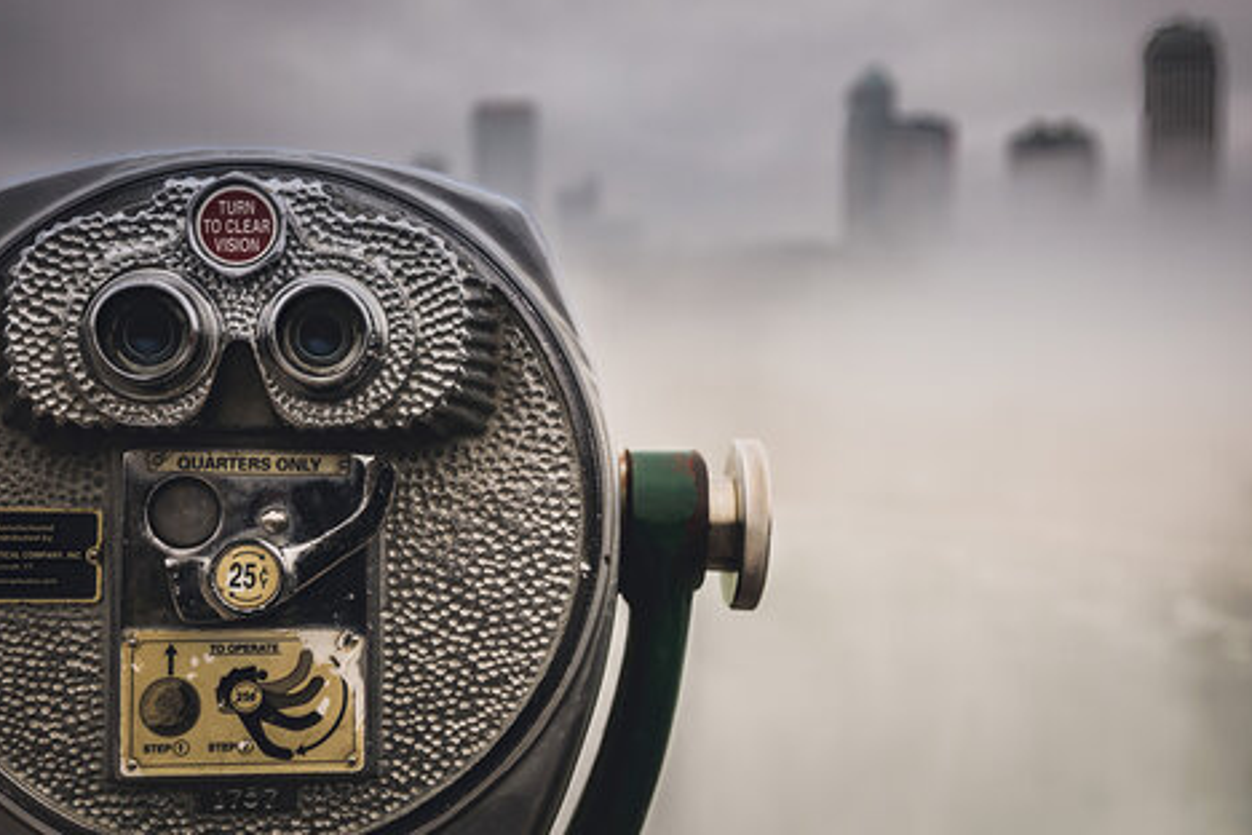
width of the red warning sticker? Report lengths in cm. Number only.
3.1

check: width of the binocular lens at (148, 333) < 3.2 cm? True or false?
false

How much distance separates the camera from the chrome knob? Report lengths in cm. Number only.
81.4

I'd like the real length of the yellow instruction label, please. Report lengths in cm. Number only.
9.1

Need the chrome knob's length. Report lengths in cm. Number only.
6.9

